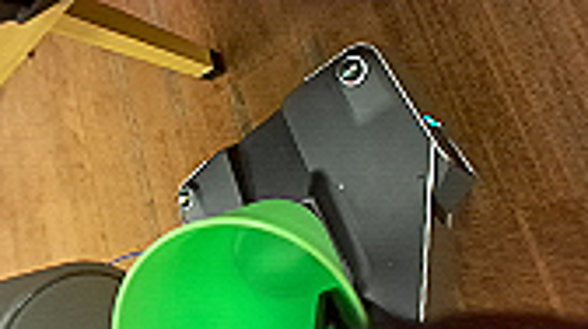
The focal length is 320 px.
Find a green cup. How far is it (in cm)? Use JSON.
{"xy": [243, 271], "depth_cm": 17.8}
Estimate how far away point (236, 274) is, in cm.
17.5
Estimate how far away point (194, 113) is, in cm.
122.6
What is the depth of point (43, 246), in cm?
207.5
